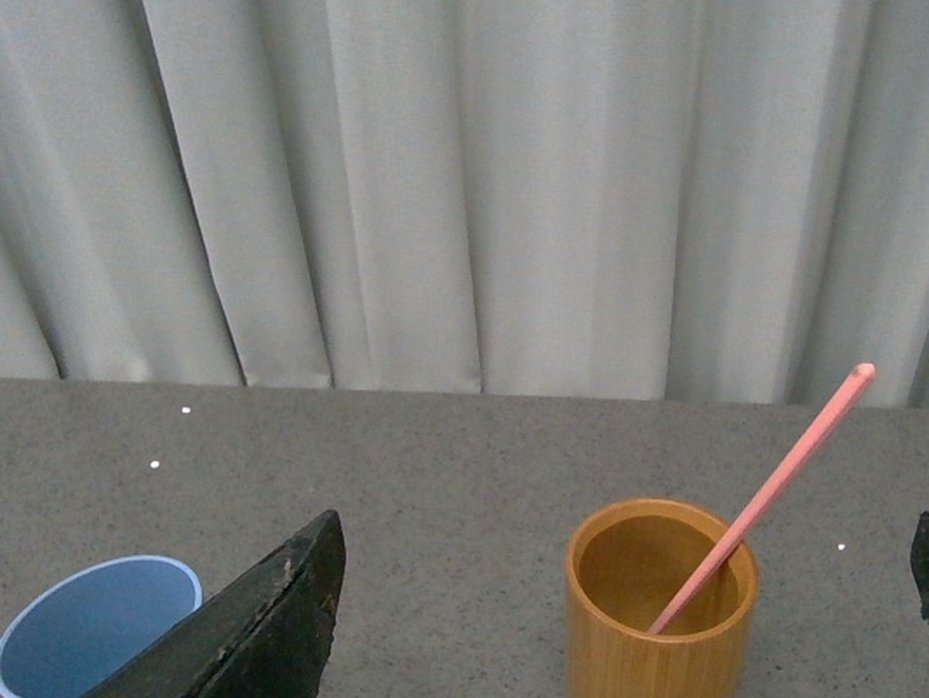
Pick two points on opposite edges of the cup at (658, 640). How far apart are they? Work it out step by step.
Physical size ≈ 7.3 cm
Endpoints: (569, 640), (745, 640)
Size in pixels = 745 - 569 = 176 px
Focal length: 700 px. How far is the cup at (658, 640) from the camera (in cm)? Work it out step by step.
Depth = focal length * physical size / size in pixels = 700 * 7.3 / 176 = 29.0 cm
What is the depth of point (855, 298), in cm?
62.5
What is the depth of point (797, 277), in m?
0.589
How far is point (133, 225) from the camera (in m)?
0.568
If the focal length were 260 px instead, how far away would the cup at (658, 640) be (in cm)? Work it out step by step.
Depth = focal length * physical size / size in pixels = 260 * 7.3 / 176 = 10.8 cm
